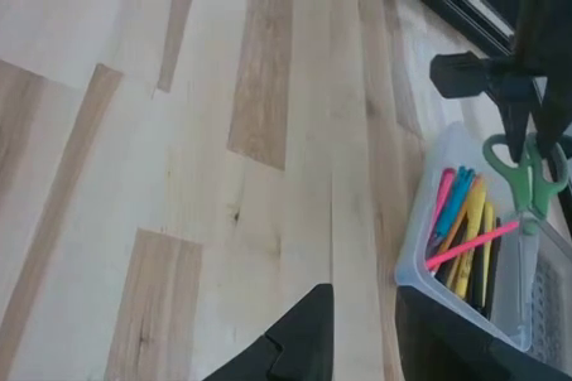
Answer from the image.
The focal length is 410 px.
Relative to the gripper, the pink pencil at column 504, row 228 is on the right.
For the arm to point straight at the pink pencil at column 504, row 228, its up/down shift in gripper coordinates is 0.09 metres down.
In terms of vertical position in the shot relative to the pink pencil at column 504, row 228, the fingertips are further down.
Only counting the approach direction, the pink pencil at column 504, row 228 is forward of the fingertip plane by 0.29 metres.
